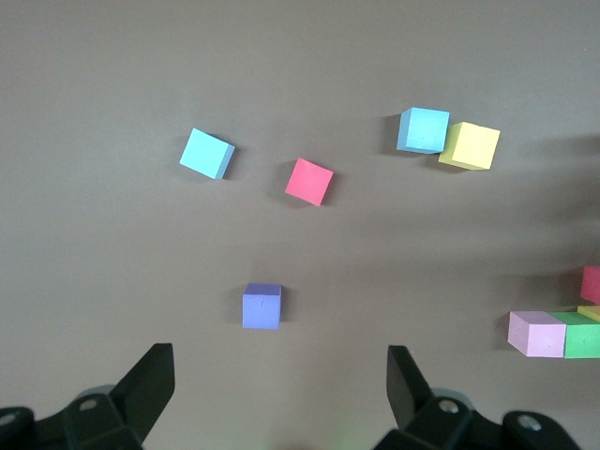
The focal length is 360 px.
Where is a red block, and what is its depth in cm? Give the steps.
Position in the image: (309, 180)
Opposite edges: (292, 175), (327, 189)
Span in the image = √((327 − 292)² + (189 − 175)²) = 38 px
Physical span ≈ 5.9 cm
Distance from the camera = focal length × physical span / span in the image = 360 × 5.9 / 38 = 55.9 cm
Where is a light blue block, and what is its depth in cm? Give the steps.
Position in the image: (207, 155)
Opposite edges: (185, 145), (227, 163)
Span in the image = √((227 − 185)² + (163 − 145)²) = 46 px
Physical span ≈ 7.0 cm
Distance from the camera = focal length × physical span / span in the image = 360 × 7.0 / 46 = 54.8 cm
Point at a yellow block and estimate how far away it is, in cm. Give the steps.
Position in the image: (472, 142)
Opposite edges: (446, 140), (494, 152)
Span in the image = √((494 − 446)² + (152 − 140)²) = 49 px
Physical span ≈ 7.5 cm
Distance from the camera = focal length × physical span / span in the image = 360 × 7.5 / 49 = 55.1 cm
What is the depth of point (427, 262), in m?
0.65
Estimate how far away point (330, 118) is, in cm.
61.6
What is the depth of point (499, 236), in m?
0.65
